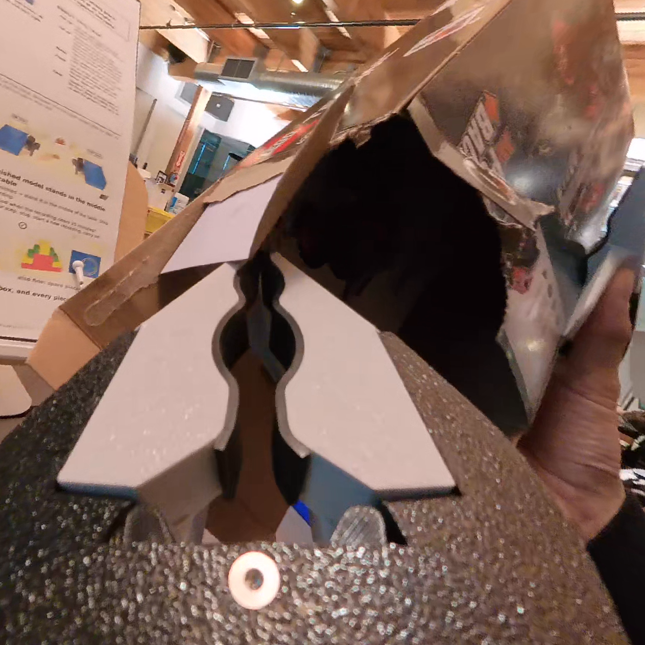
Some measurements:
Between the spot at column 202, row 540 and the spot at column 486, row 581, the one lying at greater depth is the spot at column 202, row 540.
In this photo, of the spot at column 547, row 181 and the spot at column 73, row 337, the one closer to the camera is the spot at column 73, row 337.
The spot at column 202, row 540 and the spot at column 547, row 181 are 32.6 centimetres apart.
